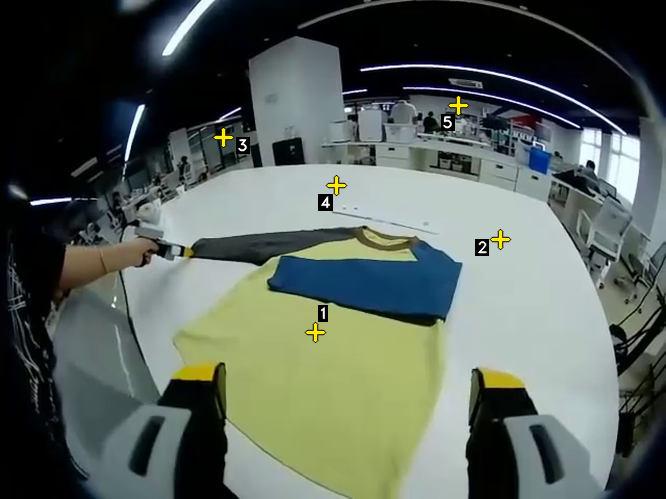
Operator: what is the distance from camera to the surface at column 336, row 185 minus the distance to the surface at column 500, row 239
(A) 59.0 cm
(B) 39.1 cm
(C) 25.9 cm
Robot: B
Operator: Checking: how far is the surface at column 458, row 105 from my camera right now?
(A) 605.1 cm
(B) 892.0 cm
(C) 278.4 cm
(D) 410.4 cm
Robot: D
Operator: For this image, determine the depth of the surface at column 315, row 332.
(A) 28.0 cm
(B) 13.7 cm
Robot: A
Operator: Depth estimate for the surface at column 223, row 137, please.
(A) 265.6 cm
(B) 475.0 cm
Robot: B
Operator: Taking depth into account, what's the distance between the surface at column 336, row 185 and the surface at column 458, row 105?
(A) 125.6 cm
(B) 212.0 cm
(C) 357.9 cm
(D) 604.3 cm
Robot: D
